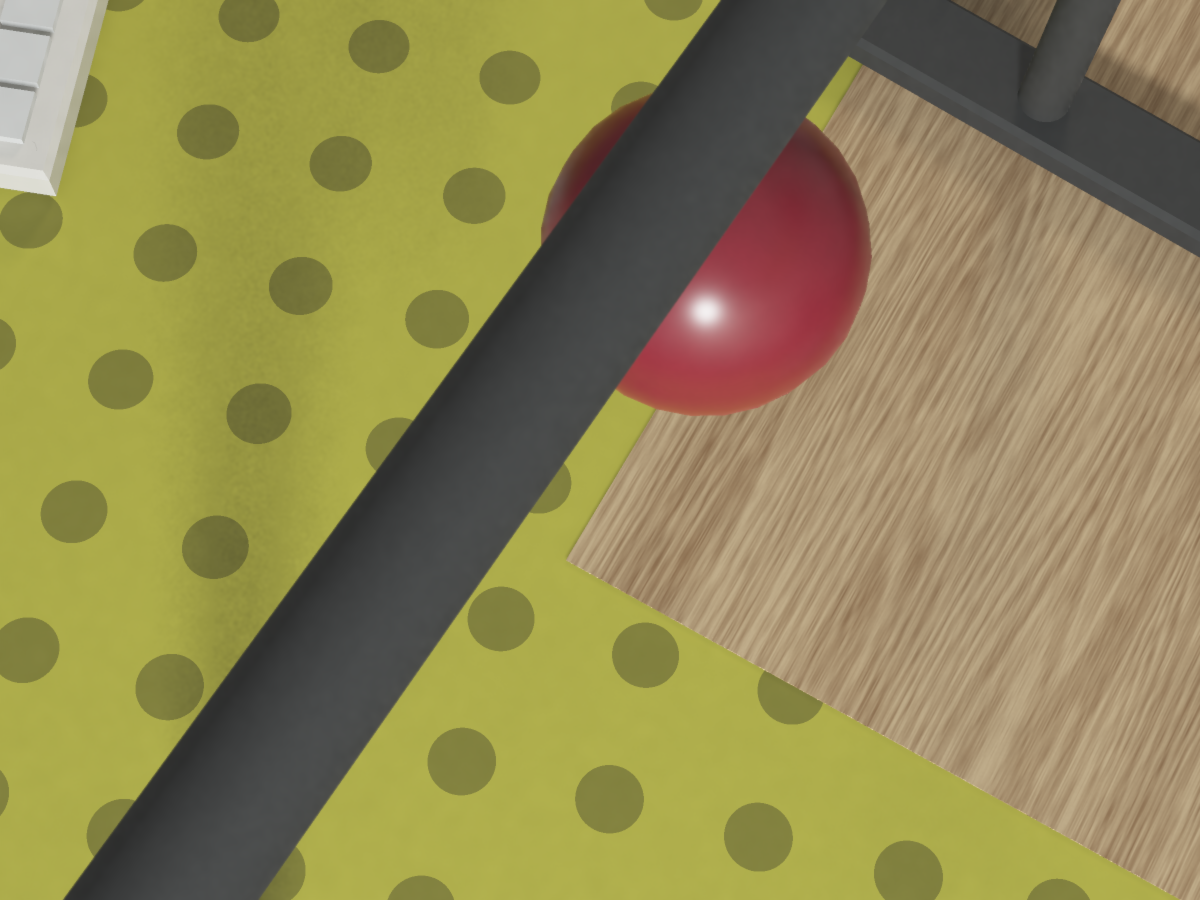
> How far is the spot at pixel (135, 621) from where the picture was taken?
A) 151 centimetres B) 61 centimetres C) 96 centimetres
B
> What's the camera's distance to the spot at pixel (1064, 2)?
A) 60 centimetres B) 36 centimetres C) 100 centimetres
A
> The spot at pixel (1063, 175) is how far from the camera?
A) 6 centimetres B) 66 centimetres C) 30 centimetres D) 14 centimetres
B
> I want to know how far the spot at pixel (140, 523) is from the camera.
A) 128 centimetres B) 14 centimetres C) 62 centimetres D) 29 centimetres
C
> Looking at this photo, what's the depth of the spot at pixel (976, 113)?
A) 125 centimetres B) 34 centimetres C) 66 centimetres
C
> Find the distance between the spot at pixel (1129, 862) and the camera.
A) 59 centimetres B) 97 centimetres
A
